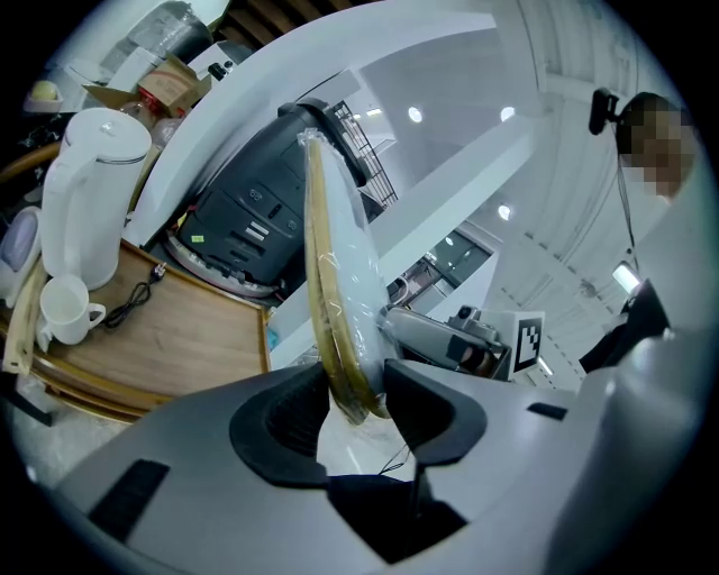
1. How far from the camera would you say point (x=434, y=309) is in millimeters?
That's 5455 mm.
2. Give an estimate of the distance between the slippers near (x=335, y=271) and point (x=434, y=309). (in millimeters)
It's about 6042 mm.
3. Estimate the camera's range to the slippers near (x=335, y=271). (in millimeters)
Maybe 92 mm.
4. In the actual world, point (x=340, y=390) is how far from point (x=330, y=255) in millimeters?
Around 75 mm, point to point.
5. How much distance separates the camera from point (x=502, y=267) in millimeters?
2556 mm.
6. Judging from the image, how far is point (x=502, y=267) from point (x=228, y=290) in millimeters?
It comes to 3813 mm.
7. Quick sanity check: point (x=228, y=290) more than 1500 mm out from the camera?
Nope
